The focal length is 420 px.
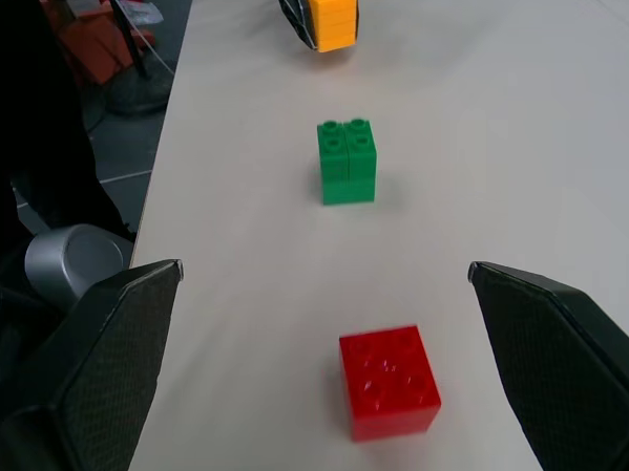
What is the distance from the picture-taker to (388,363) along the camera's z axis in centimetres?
15.1

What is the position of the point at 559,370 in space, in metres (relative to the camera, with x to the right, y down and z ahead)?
(0.041, 0.023, 0.070)

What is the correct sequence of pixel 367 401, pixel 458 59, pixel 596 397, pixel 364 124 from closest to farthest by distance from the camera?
pixel 596 397 → pixel 367 401 → pixel 364 124 → pixel 458 59

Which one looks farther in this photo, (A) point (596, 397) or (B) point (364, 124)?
(B) point (364, 124)

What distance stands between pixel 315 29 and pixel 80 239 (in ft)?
0.932

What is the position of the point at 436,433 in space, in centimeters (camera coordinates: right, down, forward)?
(4.9, 7.9, 16.7)

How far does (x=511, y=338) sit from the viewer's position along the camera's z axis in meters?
0.085

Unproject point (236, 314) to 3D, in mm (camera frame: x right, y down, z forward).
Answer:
(-39, 40, 209)

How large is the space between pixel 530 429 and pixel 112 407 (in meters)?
0.073

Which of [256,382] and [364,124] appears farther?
[364,124]

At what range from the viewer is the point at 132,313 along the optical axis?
7.3 centimetres

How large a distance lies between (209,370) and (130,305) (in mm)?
130

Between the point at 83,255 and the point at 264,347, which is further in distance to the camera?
the point at 83,255

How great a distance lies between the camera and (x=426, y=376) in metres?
0.148

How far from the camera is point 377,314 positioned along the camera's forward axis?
202 mm

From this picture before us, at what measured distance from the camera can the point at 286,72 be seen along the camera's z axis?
346mm

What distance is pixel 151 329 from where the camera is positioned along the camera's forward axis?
8.2cm

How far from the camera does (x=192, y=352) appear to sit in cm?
19.8

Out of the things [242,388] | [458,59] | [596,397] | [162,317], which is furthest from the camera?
[458,59]

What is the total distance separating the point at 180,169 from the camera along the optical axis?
0.281 meters

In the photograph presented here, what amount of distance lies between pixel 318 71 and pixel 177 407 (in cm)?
27.3

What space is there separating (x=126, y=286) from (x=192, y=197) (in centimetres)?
19.8

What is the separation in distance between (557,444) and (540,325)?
19 mm
